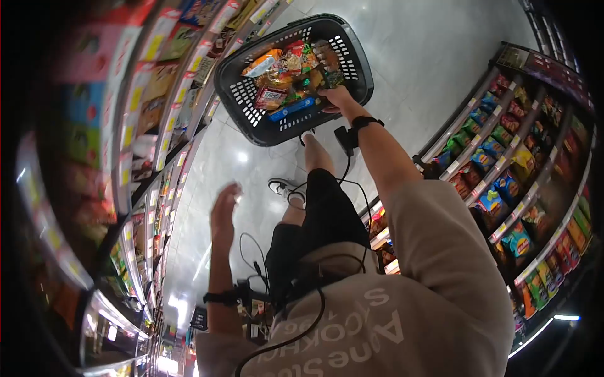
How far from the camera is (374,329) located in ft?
0.520

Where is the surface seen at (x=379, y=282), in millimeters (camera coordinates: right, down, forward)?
(89, 117, 218)

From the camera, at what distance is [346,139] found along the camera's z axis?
0.425 metres

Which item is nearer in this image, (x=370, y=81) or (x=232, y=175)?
(x=370, y=81)

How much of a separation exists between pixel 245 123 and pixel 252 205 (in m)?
0.850

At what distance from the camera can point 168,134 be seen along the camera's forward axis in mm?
466

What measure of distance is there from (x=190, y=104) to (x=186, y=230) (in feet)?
4.589

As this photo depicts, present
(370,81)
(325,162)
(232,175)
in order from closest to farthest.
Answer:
(370,81), (325,162), (232,175)

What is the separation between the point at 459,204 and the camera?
0.668 feet

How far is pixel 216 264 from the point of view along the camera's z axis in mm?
363

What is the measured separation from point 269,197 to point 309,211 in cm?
78.8

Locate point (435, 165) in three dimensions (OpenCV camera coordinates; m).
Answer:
(0.897, -0.191, 1.160)

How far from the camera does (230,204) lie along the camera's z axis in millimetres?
376

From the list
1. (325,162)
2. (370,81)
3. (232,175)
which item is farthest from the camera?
(232,175)

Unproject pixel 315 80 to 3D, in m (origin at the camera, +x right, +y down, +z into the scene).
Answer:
(0.020, -0.365, 0.556)

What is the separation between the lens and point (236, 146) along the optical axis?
1153 millimetres

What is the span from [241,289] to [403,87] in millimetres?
1330

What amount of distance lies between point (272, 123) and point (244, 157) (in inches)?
20.49

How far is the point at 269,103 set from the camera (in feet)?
2.525

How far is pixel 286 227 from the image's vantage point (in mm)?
752

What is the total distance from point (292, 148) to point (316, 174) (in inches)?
21.54
